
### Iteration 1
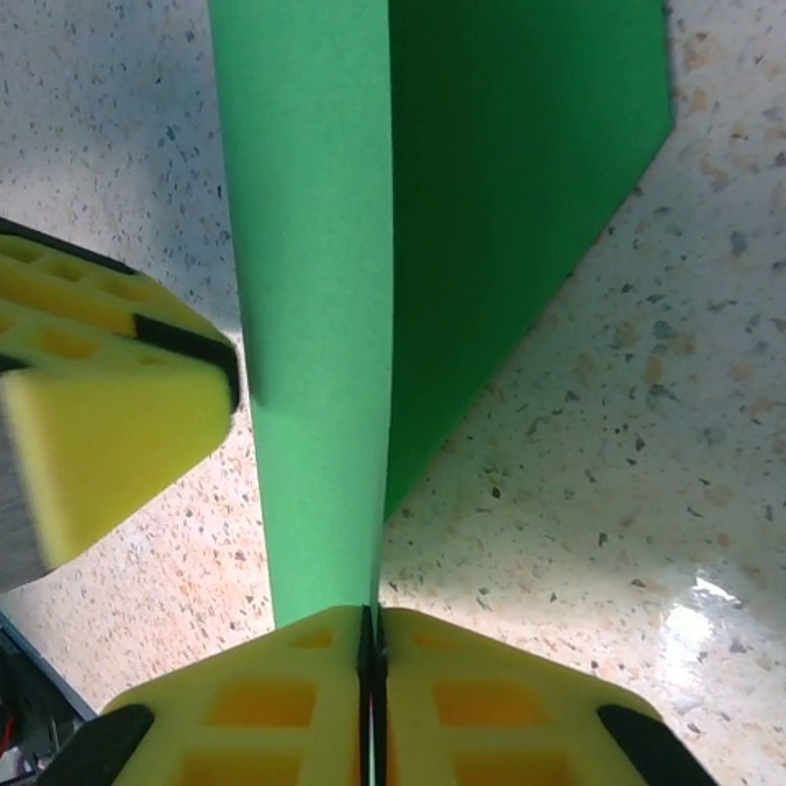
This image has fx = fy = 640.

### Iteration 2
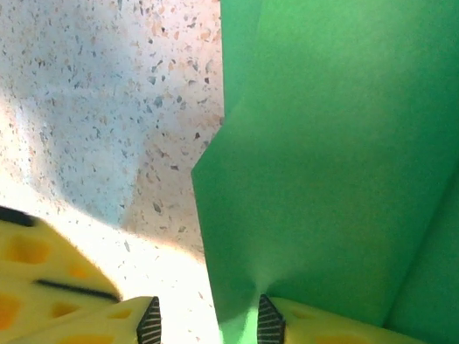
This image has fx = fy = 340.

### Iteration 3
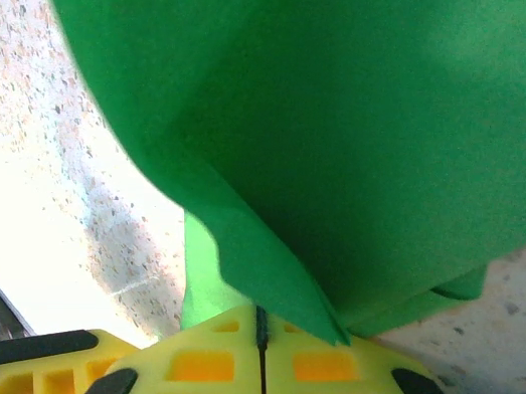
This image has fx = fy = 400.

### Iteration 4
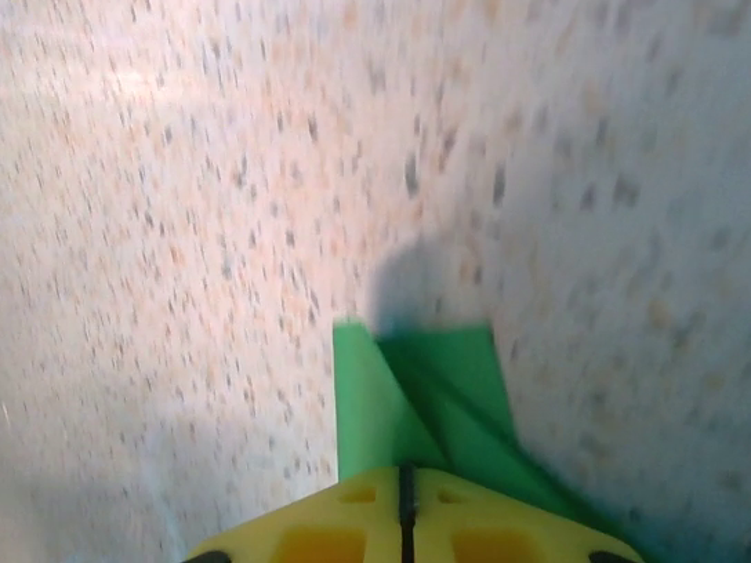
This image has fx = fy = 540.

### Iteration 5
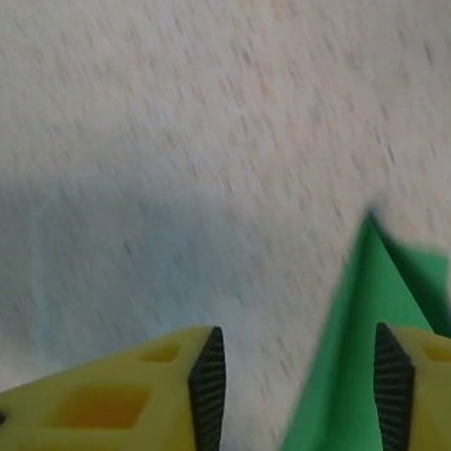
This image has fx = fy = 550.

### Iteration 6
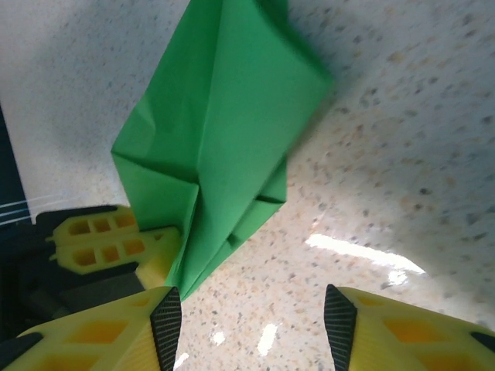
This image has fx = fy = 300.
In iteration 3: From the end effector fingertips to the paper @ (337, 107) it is 57 millimetres.
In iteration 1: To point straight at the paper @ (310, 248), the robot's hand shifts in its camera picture up.
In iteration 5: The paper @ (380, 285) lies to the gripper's right.
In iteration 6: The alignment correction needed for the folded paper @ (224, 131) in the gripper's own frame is 12 millimetres to the left and 36 millimetres up.
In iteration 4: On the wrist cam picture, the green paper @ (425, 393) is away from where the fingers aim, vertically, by 18 millimetres up.
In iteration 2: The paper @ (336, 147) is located 54 millimetres from the end effector's fingertips.
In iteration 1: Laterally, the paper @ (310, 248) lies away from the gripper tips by 13 millimetres to the left.
